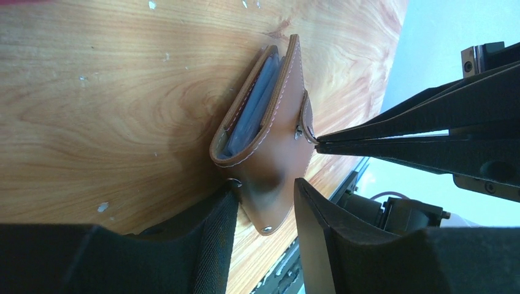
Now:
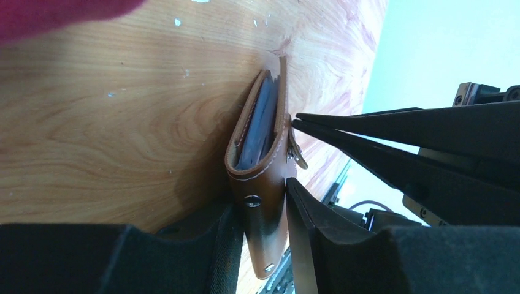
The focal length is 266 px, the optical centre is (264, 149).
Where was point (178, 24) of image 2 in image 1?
[152, 7]
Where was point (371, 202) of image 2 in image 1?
[392, 193]
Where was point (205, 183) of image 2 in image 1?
[197, 167]
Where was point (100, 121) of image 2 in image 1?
[74, 104]
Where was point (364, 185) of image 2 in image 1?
[387, 175]
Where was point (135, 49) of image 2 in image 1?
[105, 33]
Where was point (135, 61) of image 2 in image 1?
[107, 45]
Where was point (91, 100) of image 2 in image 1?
[62, 84]
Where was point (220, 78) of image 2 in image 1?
[206, 61]
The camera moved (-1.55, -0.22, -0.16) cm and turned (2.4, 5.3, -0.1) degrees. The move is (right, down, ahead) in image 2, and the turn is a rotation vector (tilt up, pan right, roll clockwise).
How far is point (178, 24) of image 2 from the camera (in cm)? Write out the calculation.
Match in image 1: (152, 7)
Lens distortion: small
With the camera's turn undone = (152, 7) rotated by (-2.4, -5.3, 0.1) degrees = (125, 15)
Shift in x = 125 - 178 = -53 px
Pixels from centre = 125 - 264 = -139 px
Depth = (focal length * move right - pixels from centre * move ahead) / shift = (266 * (-1.55) - (-139) * (-0.16)) / (-53) = (-412.3 - 22.24) / (-53) = -434.54 / (-53) = 8.2 cm
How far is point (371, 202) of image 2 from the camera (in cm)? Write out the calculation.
Match in image 1: (392, 193)
Lens distortion: small
With the camera's turn undone = (392, 193) rotated by (-2.4, -5.3, 0.1) degrees = (364, 203)
Shift in x = 364 - 371 = -7 px, too small to triangulate
Depth ~ 70.4 cm
